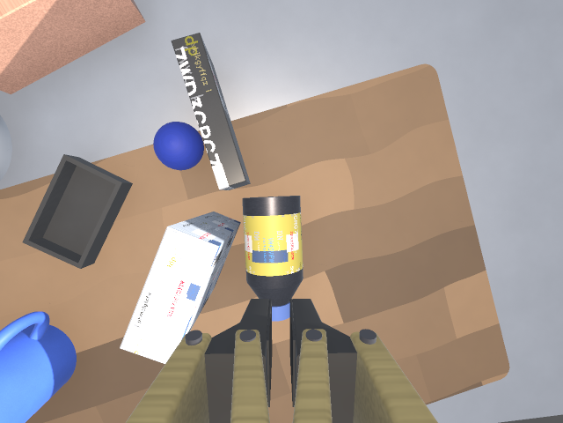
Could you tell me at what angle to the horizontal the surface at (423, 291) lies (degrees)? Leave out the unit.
0
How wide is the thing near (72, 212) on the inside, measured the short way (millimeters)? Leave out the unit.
47
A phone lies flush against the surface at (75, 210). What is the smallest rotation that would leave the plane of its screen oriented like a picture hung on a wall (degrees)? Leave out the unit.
90
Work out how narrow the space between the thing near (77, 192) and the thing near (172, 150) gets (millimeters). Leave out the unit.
41
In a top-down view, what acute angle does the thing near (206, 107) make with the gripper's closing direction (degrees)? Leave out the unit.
73
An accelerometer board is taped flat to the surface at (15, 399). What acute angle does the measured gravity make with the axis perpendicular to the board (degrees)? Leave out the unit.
90
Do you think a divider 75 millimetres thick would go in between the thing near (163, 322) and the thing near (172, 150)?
nope
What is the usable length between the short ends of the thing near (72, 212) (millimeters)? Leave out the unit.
81
